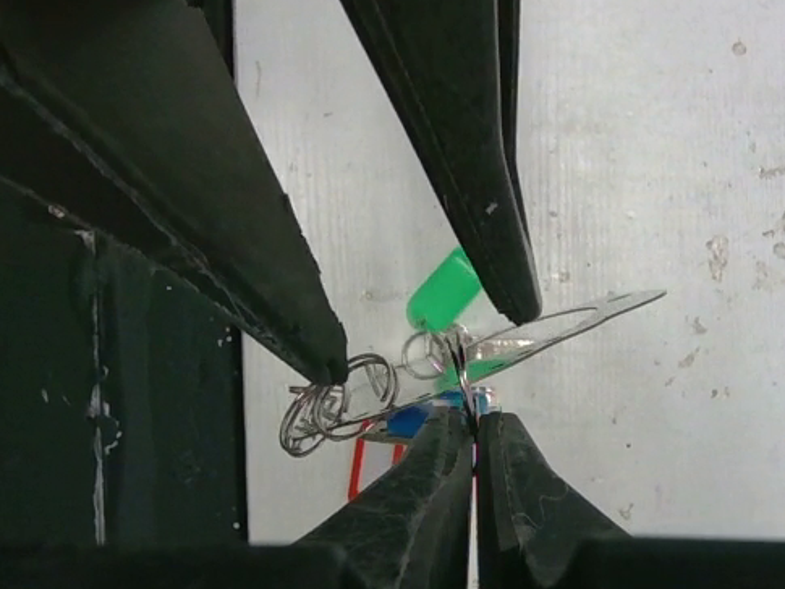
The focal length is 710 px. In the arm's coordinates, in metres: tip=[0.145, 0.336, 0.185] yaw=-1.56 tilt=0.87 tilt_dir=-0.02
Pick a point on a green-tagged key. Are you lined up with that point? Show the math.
Green-tagged key: pixel (450, 287)
Spot straight below the gripper: (464, 372)
Offset right in the image ≈ -0.007 m
Offset up in the image ≈ 0.040 m
Image right, in the arm's axes = (cos(yaw), sin(yaw)) = (cos(-1.56), sin(-1.56)) = (0.011, -1.000)
Image up, in the arm's axes = (-sin(yaw), cos(yaw)) = (1.000, 0.011)
Move = offset right × image right + offset up × image up = -0.007 × (0.011, -1.000) + 0.040 × (1.000, 0.011) = (0.040, 0.007) m
Goal = tip + move = (0.145, 0.336) + (0.040, 0.007) = (0.185, 0.343) m
Distance to move = √(0.040² + 0.007²) = 0.041 m
Lined up (within 0.02 m)? 0.041 ≥ 0.02, so no
